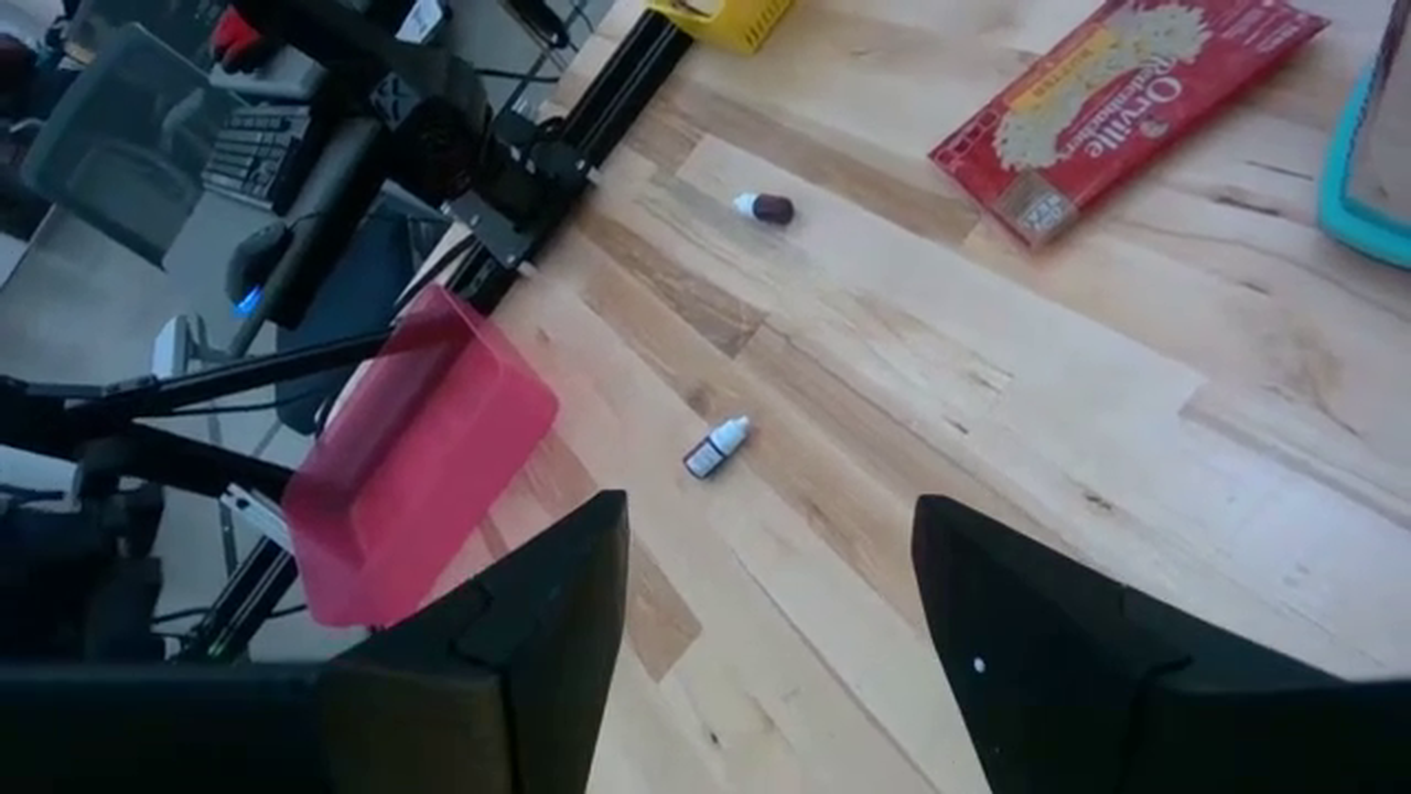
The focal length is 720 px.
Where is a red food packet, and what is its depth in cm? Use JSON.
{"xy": [1158, 58], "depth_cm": 37.4}
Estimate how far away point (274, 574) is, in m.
0.722
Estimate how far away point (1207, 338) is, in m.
0.325
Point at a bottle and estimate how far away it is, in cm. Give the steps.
Pixel: (728, 437)
Opposite edges: (691, 473), (747, 416)
Span in the image = √((747 - 691)² + (473 - 416)²) = 80 px
Physical span ≈ 5.0 cm
Depth = focal length · physical span / span in the image = 720 · 5.0 / 80 = 45.0 cm
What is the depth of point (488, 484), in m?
0.569
